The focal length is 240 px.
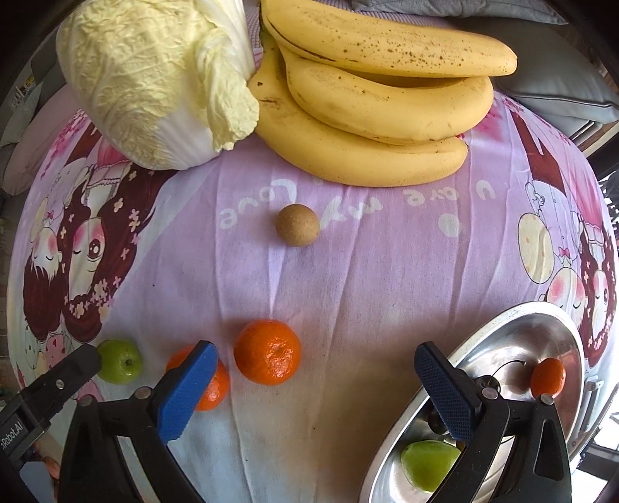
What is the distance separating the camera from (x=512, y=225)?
5.55 inches

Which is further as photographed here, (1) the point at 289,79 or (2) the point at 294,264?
(2) the point at 294,264

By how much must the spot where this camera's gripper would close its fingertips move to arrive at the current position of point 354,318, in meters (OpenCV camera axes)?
(0.023, -0.010, 0.008)

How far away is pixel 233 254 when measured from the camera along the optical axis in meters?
0.144

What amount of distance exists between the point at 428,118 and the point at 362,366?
15.1 cm

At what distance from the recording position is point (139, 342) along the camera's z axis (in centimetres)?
13.8

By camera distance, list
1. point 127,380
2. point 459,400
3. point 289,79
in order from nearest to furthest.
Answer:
point 459,400, point 289,79, point 127,380

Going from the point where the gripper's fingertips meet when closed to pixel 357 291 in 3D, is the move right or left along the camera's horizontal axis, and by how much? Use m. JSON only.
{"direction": "right", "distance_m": 0.025}

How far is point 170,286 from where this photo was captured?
143 mm

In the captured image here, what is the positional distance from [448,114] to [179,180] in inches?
7.74

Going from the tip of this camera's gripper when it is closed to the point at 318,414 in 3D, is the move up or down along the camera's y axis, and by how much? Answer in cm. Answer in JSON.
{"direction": "down", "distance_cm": 5.3}

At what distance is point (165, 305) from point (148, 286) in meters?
0.022

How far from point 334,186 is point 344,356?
0.361ft

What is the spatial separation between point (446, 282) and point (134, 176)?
270mm

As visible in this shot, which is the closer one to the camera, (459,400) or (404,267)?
(459,400)

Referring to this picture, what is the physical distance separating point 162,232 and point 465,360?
22.9 cm

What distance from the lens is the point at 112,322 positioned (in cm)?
14.1

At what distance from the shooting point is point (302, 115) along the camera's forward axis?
0.118 metres

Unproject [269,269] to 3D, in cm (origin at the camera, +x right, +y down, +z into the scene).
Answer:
(-2.7, -0.2, 14.3)

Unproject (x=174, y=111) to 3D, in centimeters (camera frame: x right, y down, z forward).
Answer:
(-6.7, -7.7, 7.9)

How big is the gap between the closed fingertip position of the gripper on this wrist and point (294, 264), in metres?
0.046

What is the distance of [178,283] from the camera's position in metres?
0.143

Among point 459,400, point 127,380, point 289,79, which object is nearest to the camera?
point 459,400

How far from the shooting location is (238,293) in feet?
0.462

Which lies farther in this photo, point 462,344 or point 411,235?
point 411,235

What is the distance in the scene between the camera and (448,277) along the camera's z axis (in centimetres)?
13.7

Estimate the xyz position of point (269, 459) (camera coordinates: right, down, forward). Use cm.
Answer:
(-3.1, 12.8, 12.4)
